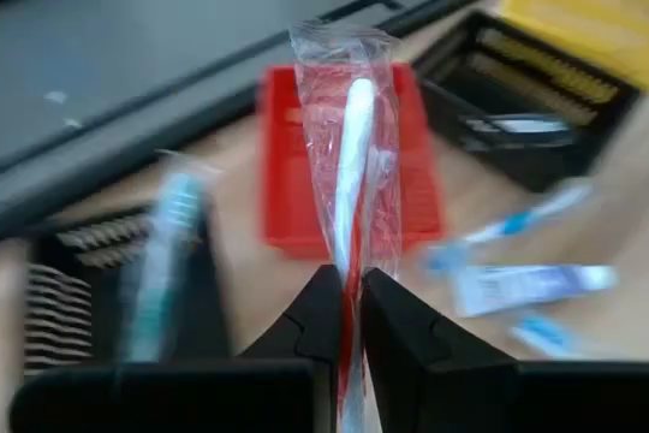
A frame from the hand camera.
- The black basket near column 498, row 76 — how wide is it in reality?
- I'd put it at 6.0 inches.
